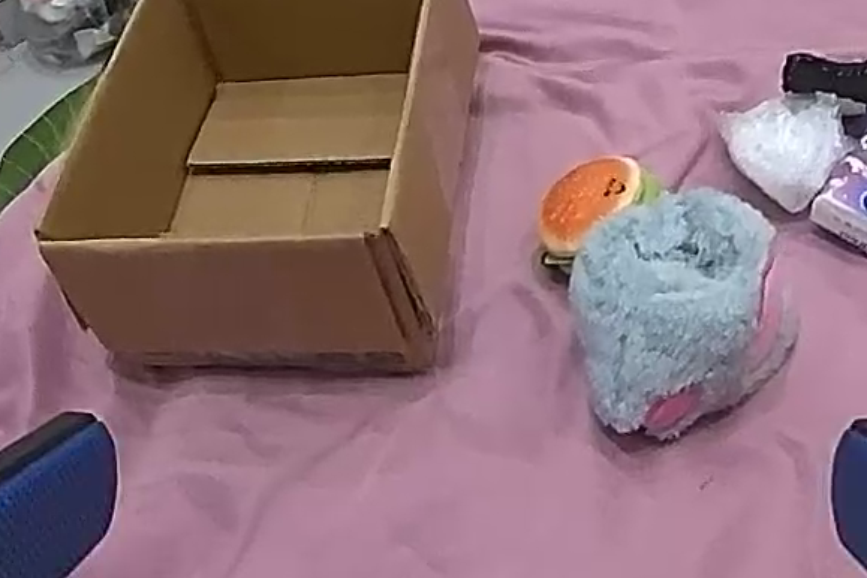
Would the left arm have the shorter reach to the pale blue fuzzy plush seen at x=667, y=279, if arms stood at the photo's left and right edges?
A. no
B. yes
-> A
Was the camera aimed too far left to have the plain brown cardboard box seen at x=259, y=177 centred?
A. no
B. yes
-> A
